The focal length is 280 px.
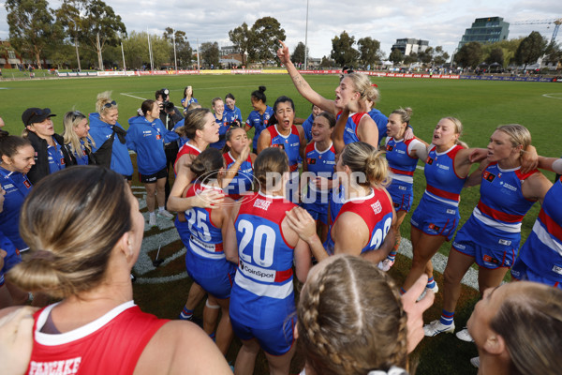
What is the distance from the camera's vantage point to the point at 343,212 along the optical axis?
262 centimetres

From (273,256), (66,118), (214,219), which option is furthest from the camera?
(66,118)

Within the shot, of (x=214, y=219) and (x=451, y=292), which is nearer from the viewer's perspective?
(x=214, y=219)

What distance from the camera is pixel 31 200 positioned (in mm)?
1142

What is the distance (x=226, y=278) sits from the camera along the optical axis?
10.5ft

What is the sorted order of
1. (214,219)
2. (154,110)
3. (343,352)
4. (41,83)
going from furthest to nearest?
1. (41,83)
2. (154,110)
3. (214,219)
4. (343,352)

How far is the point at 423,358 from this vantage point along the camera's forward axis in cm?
326

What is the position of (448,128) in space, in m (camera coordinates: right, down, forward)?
(2.38, -0.83, 3.96)

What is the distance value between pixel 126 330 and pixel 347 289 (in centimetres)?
93

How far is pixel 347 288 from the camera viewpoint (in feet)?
3.67

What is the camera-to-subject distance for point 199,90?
87.9ft

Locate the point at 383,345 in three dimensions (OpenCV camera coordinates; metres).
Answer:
(0.38, 0.59, 1.04)

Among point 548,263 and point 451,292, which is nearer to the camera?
point 548,263

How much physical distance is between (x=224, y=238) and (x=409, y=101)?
23.6 m

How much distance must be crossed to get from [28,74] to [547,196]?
236 feet

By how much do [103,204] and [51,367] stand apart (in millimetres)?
653

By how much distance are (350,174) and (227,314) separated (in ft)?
6.93

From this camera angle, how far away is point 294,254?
99.9 inches

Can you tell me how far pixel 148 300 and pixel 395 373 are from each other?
401 centimetres

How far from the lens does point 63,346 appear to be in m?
1.09

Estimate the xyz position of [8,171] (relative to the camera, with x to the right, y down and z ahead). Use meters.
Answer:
(-3.56, -0.21, 3.64)

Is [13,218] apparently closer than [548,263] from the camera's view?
No

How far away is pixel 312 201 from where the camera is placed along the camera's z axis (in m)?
5.12
